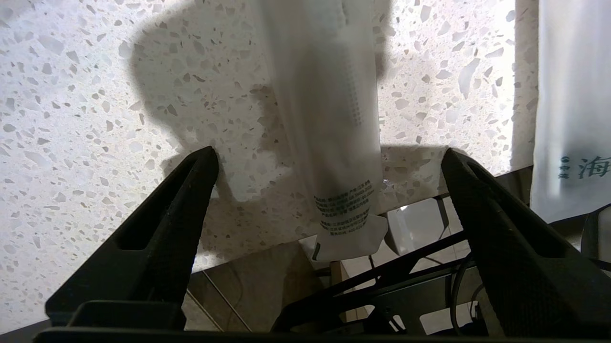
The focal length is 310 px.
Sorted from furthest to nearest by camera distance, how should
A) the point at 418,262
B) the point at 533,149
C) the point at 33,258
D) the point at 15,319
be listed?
1. the point at 418,262
2. the point at 15,319
3. the point at 33,258
4. the point at 533,149

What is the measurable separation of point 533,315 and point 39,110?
17.5 cm

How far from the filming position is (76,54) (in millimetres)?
108

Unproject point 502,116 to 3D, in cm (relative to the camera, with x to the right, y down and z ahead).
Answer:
(7.6, -2.2, 11.8)

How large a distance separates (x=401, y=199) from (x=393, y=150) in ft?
0.08

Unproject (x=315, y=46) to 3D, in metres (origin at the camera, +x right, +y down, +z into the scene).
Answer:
(0.003, -0.039, 0.095)

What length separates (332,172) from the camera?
4.26 inches

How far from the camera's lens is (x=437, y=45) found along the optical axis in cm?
10.6

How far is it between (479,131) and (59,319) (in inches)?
5.55

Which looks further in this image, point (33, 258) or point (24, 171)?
point (33, 258)

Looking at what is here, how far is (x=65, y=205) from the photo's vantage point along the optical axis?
13.9 centimetres

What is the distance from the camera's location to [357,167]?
0.11m

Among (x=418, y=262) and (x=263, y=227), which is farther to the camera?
(x=418, y=262)

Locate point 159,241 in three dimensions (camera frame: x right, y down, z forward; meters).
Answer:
(-0.040, 0.018, 0.084)

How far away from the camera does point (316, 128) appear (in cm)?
10.5

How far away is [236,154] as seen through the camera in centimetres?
12.6

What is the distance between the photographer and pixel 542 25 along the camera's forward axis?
95 millimetres

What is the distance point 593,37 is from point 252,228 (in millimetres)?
139

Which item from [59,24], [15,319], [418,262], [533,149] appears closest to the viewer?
[59,24]

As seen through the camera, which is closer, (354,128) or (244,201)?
(354,128)

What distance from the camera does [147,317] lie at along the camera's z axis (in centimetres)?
6.2
